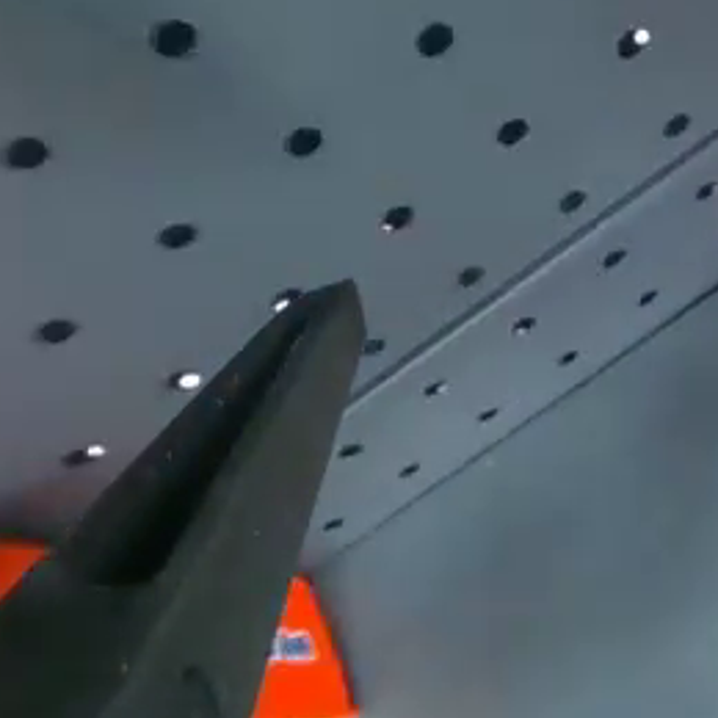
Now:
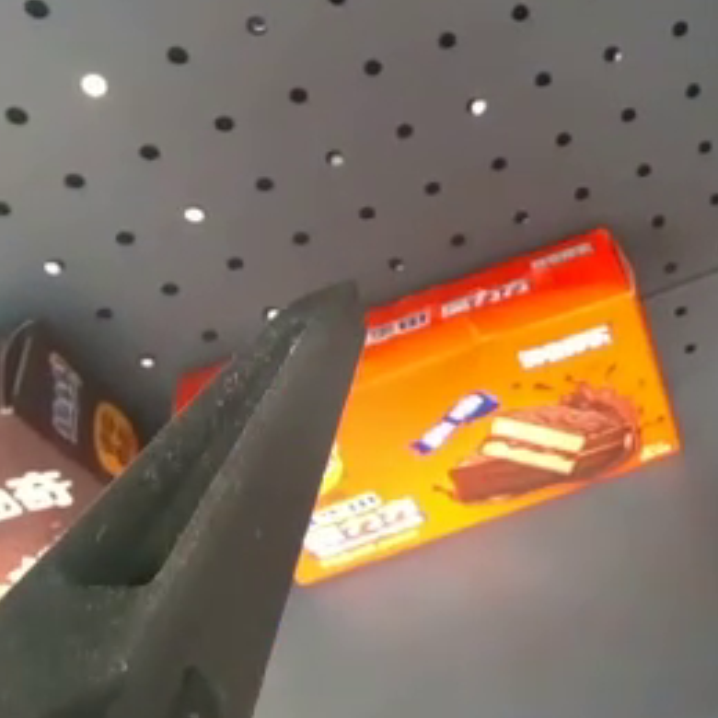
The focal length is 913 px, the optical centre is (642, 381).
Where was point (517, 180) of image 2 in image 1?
out of view
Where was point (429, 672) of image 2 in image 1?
out of view
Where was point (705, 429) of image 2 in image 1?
[394, 658]
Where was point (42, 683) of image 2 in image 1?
on the gripper
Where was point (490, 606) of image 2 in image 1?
out of view
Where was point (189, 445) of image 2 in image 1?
on the gripper
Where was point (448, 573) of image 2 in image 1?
out of view
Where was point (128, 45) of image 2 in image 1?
out of view
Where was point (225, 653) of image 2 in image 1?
on the gripper
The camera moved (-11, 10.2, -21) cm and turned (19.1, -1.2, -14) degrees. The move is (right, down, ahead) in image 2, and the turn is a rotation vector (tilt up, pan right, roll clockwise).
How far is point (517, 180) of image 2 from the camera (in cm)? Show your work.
Same point in image 1: out of view, so can't triangulate
Depth ≈ 33.5 cm
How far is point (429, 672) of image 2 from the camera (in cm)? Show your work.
Same point in image 1: out of view, so can't triangulate
Depth ≈ 35.3 cm
